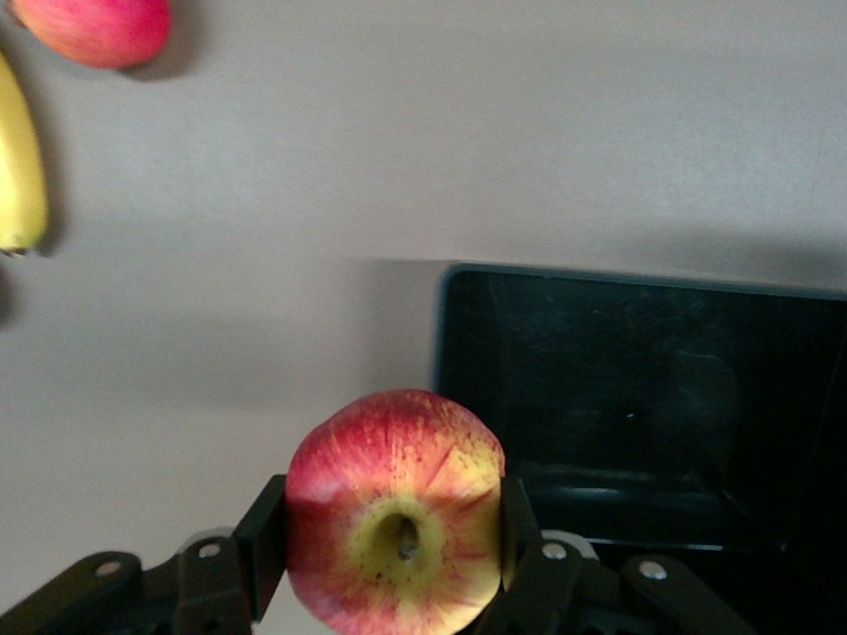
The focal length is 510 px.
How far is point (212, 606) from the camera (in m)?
0.088
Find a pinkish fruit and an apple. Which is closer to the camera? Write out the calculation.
Pinkish fruit: pixel (101, 33), depth: about 28.4 cm
Apple: pixel (392, 483), depth: about 13.5 cm
Comparison: 13.5 < 28.4
Closer: apple
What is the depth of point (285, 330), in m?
0.380
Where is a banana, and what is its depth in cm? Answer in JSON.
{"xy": [21, 171], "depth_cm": 33.1}
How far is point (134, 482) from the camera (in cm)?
40.9
